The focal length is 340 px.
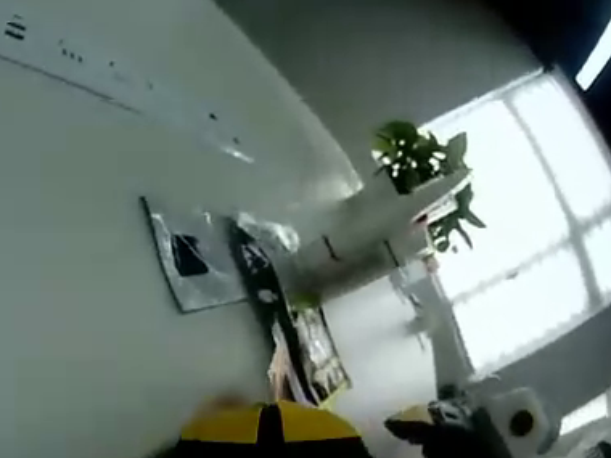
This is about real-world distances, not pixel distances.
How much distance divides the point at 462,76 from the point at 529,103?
1.872 feet

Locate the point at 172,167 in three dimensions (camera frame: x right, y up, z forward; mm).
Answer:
(-99, 47, 240)

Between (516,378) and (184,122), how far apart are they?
2.776m

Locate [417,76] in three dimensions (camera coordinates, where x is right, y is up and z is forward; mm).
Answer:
(856, 1129, 2264)

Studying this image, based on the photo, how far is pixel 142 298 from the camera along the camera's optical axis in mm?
156

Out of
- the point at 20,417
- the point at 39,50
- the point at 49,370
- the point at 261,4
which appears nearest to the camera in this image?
the point at 20,417

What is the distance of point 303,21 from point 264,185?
2671mm

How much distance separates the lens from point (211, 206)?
0.267 metres

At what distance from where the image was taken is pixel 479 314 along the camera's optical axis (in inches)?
86.28

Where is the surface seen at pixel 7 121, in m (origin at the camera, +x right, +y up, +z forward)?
(-0.143, 0.057, 0.113)

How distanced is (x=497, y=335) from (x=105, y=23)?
267.8 centimetres

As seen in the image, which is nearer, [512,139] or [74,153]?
[74,153]

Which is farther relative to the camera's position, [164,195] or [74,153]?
[164,195]

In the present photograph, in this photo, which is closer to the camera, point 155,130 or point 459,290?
point 155,130

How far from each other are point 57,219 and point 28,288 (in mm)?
40

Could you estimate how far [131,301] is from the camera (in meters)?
0.148

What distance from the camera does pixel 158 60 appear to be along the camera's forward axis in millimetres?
303

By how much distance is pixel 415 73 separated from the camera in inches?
89.25

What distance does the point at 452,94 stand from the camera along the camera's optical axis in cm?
219.6

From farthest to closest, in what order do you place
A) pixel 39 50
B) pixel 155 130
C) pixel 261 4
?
pixel 261 4 → pixel 155 130 → pixel 39 50

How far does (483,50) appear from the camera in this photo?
6.933 ft

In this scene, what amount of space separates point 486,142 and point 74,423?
8.564 ft

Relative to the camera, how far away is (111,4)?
0.862 ft
